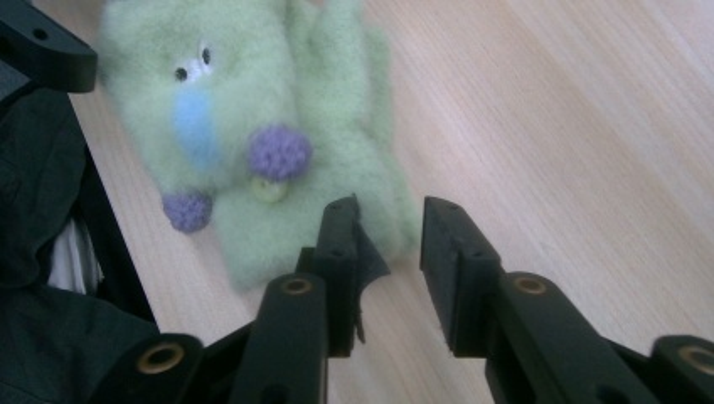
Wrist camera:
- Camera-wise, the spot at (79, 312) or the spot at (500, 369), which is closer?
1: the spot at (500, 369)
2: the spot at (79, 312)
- 1
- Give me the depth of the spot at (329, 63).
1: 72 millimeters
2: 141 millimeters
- 2
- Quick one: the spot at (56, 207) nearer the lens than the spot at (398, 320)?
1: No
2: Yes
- 1
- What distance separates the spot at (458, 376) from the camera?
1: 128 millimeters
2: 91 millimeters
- 1
